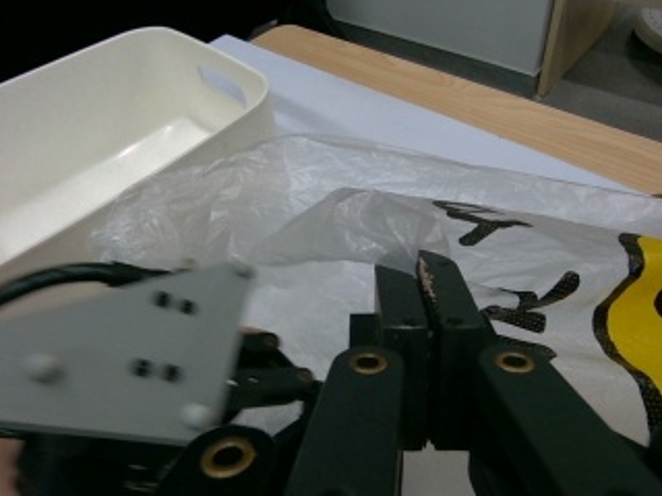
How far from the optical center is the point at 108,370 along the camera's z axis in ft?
0.38

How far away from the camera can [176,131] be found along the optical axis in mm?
461

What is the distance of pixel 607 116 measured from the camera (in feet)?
4.21

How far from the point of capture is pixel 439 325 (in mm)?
76

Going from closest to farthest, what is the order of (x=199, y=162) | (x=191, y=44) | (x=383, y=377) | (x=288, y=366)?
(x=383, y=377) < (x=288, y=366) < (x=199, y=162) < (x=191, y=44)

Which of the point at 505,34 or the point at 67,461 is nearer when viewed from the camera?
the point at 67,461

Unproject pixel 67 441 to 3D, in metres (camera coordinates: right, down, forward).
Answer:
(-0.072, 0.053, 0.128)

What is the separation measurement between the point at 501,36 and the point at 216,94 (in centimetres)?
126.9

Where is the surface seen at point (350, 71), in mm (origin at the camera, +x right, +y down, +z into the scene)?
(24, -210, 531)

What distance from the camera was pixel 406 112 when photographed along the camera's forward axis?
0.43m

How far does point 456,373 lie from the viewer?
74 millimetres

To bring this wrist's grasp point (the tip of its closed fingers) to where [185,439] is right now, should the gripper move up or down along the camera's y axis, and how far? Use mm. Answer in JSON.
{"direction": "down", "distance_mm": 40}

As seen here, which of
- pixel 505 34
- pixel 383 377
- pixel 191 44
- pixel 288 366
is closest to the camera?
pixel 383 377

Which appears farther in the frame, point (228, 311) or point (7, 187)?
point (7, 187)

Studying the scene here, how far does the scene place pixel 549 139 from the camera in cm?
40.1

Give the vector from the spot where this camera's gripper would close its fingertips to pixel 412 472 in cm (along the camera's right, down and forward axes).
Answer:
(2.4, 10.5, 11.2)

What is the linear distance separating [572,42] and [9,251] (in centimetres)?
158.7

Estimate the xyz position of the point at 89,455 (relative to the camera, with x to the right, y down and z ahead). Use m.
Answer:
(-0.069, 0.060, 0.134)

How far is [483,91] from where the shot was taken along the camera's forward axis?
18.41 inches

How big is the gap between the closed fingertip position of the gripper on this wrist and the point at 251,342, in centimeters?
11.0

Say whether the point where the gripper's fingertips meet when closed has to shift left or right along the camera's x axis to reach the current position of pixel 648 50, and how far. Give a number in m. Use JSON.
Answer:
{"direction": "right", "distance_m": 1.093}

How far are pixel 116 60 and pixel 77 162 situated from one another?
9.9 centimetres

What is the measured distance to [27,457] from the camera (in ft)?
0.44

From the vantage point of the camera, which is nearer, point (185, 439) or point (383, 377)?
point (383, 377)

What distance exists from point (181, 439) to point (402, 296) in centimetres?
6.9

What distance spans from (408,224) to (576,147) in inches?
13.05
